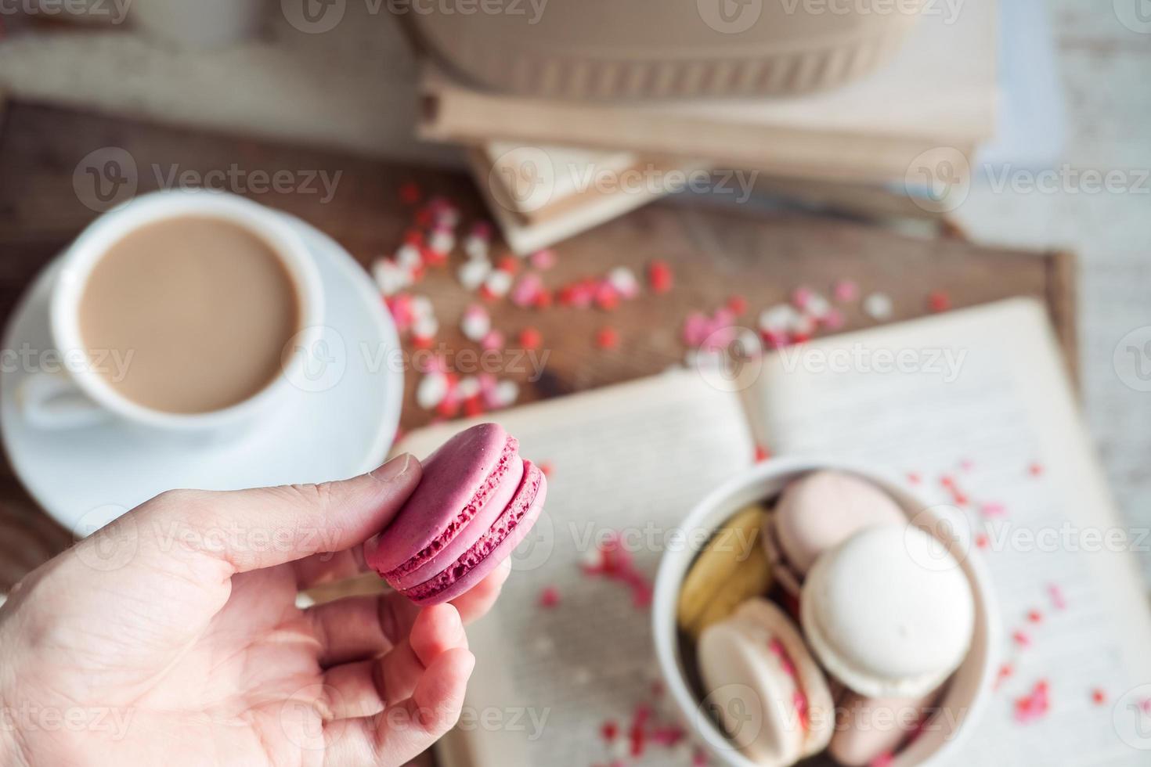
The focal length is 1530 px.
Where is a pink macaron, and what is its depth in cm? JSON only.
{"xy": [460, 517], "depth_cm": 36.0}
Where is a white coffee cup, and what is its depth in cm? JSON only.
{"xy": [83, 372], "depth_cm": 42.5}
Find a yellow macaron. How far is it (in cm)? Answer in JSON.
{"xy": [725, 573], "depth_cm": 43.9}
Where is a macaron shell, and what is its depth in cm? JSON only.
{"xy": [888, 613], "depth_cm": 39.9}
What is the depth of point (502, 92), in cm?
47.6
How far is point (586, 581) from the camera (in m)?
0.47
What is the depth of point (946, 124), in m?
0.47
